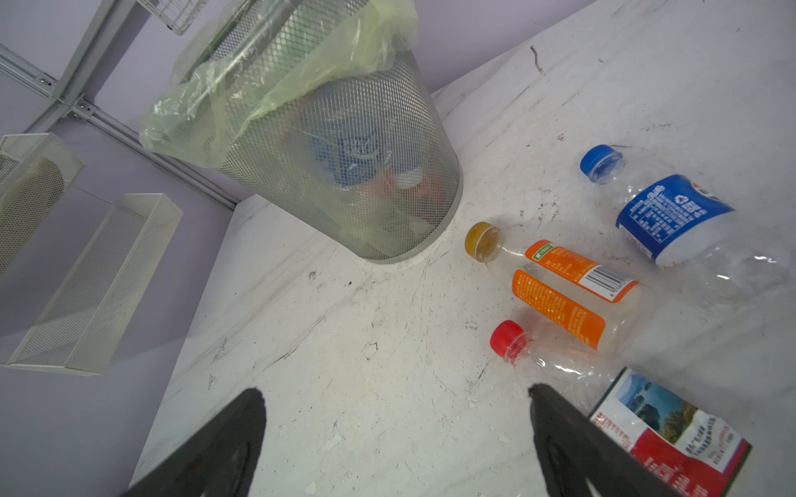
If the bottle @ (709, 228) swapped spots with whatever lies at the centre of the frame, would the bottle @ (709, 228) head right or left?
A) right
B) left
B
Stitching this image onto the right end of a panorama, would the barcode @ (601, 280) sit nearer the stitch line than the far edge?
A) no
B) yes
A
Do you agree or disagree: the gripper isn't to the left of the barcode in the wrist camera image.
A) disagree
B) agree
A
